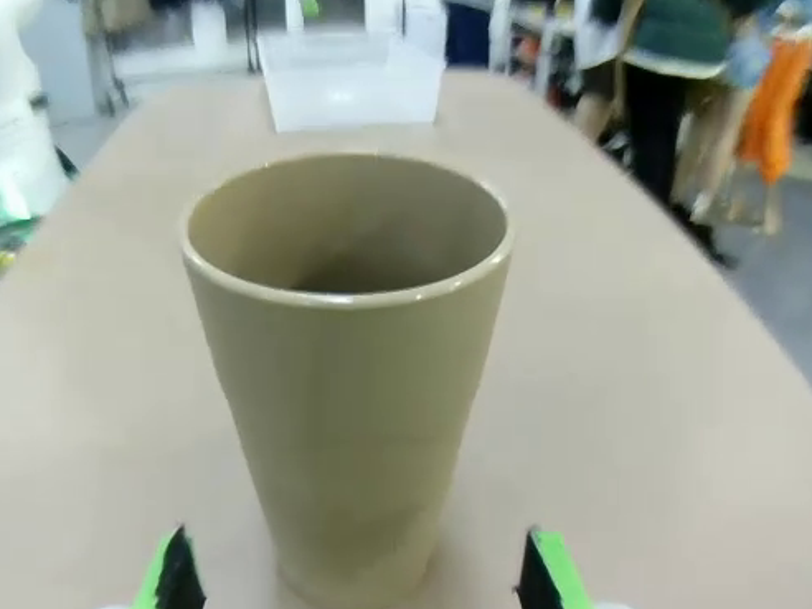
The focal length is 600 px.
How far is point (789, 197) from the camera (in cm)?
275.5
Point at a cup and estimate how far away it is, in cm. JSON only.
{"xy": [345, 363], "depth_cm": 13.0}
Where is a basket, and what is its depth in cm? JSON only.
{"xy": [349, 84], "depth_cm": 62.5}
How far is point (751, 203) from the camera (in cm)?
257.7
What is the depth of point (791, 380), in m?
0.329
